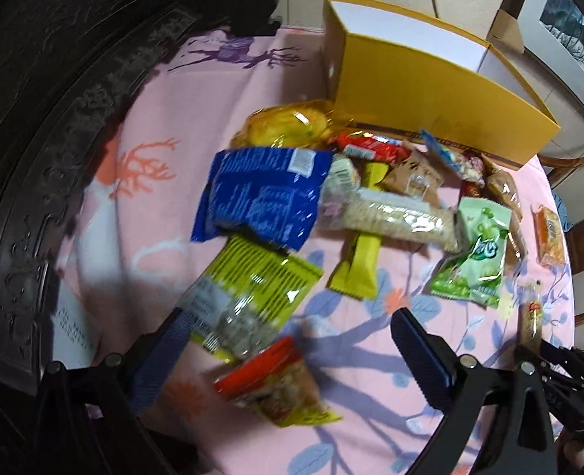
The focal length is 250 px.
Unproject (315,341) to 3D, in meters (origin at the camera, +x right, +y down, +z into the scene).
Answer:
(0.018, 0.081, 0.178)

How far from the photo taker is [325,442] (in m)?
0.14

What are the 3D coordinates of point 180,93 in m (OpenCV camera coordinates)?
(-0.162, -0.211, 0.288)

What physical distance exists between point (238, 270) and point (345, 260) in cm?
8.4

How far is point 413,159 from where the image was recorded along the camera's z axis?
0.20m

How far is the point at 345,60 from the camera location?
0.17 m

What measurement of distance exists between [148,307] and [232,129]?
206 mm

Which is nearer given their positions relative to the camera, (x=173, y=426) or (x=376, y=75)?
(x=173, y=426)

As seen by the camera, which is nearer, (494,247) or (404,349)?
(404,349)

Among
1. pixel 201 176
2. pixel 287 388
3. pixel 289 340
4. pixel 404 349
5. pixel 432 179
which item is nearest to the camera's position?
pixel 404 349

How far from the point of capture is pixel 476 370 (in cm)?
5.5

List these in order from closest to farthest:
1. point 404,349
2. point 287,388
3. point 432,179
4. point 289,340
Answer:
point 404,349
point 287,388
point 289,340
point 432,179

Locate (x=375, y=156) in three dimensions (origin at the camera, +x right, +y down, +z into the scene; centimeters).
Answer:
(7.7, -7.4, 20.9)

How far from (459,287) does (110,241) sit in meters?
0.34

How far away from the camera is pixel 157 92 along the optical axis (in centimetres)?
28.4

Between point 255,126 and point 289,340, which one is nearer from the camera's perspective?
point 289,340

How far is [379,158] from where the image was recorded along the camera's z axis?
20.9 cm

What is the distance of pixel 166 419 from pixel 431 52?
1.280 ft

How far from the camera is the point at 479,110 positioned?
0.600ft

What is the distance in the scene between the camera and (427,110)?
0.674 ft

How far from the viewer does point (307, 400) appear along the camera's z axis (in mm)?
137

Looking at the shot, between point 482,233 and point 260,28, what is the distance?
1.659 feet

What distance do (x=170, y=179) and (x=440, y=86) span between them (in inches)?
11.40
